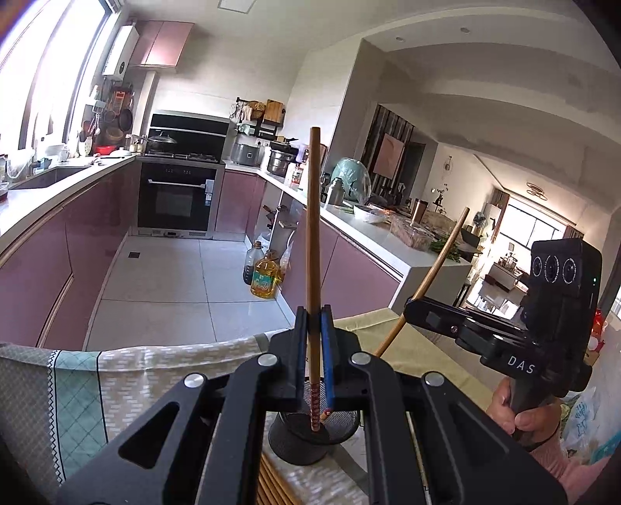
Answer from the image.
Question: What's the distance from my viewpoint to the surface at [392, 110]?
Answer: Around 326.2 centimetres.

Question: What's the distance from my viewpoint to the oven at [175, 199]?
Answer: Around 194.9 centimetres.

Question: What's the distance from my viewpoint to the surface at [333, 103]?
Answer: Around 168.9 centimetres.

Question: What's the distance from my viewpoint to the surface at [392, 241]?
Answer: Around 98.2 centimetres.

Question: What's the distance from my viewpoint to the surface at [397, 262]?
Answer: Around 79.1 centimetres.

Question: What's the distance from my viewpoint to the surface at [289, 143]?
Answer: Around 200.5 centimetres.

